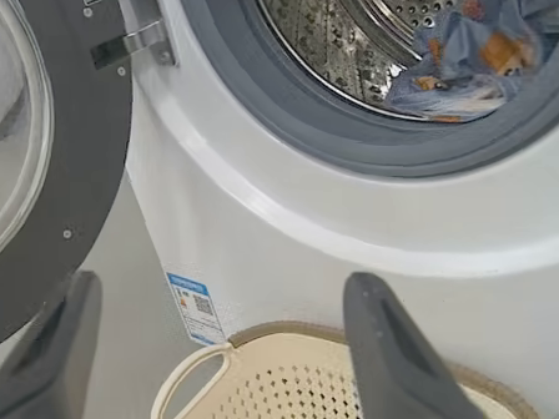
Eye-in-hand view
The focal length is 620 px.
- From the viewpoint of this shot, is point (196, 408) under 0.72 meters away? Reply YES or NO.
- YES
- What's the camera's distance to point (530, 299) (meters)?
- 0.413 meters
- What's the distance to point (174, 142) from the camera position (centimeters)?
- 53.1 centimeters
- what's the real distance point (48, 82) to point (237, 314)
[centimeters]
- 30.5 centimeters
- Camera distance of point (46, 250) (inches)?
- 18.4 inches
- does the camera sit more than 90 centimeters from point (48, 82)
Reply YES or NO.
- NO
